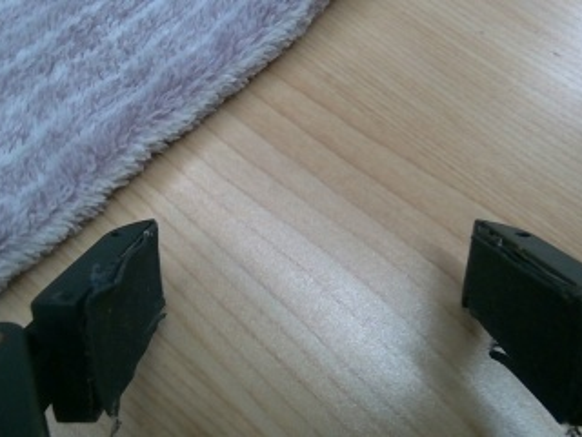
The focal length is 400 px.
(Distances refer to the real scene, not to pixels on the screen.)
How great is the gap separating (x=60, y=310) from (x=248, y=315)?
2.13 inches

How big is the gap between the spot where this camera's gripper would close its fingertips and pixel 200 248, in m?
0.031

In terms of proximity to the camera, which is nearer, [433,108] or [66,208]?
[66,208]

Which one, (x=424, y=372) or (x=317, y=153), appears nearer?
(x=424, y=372)

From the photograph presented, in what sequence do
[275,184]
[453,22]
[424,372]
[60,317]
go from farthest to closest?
[453,22] > [275,184] > [424,372] > [60,317]

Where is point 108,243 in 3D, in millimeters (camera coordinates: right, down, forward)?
(-38, 5, 80)

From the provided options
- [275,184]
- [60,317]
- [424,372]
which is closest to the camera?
[60,317]

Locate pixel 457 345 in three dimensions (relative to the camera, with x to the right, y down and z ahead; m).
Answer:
(0.044, 0.033, 0.105)

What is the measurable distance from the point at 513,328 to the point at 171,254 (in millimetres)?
86

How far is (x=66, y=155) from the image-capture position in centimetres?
11.8

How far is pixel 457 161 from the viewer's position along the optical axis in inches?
4.94

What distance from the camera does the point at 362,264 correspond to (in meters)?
0.113

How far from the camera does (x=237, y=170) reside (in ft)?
0.405

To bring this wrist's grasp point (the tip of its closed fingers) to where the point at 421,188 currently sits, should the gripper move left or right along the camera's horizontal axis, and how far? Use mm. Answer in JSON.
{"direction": "right", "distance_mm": 35}

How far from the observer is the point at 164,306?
0.351 feet

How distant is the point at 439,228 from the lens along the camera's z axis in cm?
11.7

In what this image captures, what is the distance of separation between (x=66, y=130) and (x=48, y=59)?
34 millimetres

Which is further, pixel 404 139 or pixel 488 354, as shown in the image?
pixel 404 139

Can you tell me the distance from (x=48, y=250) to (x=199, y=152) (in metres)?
0.053

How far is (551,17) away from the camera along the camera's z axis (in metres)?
0.150

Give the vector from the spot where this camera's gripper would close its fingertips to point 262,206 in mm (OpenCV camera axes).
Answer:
(-13, -12, 6)

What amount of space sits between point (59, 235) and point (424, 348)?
0.346 ft

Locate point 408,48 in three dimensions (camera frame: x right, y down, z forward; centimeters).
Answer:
(4.2, -6.1, 14.3)

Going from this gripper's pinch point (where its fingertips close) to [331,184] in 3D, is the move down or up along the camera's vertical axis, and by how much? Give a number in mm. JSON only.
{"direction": "up", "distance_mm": 19}

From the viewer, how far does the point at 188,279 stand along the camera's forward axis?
0.110 m

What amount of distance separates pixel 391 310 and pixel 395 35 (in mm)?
100

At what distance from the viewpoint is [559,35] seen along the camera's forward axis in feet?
0.481
